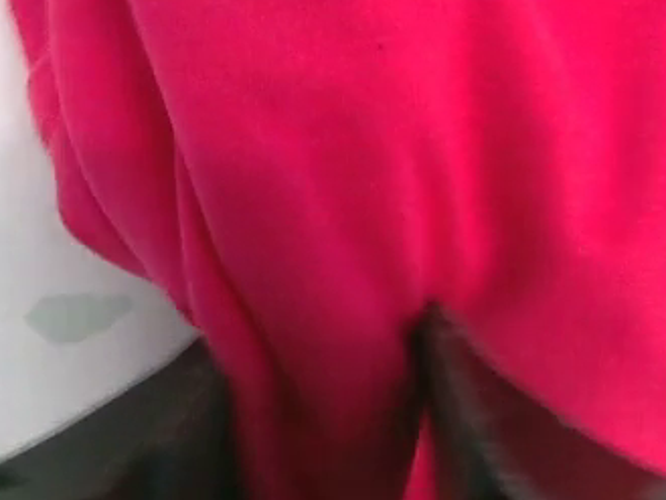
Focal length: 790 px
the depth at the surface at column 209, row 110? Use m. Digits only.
0.113

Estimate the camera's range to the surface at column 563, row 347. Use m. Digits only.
0.148

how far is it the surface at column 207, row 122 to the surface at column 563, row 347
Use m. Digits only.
0.080

